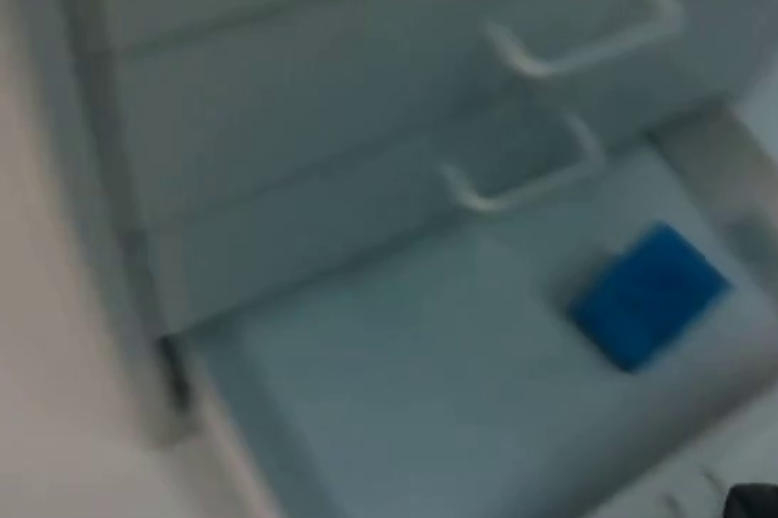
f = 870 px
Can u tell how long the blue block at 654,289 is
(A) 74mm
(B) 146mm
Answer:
(A)
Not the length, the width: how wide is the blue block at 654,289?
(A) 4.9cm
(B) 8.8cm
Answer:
(A)
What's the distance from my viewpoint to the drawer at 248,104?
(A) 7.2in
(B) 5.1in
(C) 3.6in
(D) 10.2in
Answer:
(D)
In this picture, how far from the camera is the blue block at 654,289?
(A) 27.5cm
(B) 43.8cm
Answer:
(B)
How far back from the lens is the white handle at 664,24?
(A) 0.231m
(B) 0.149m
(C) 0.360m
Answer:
(C)
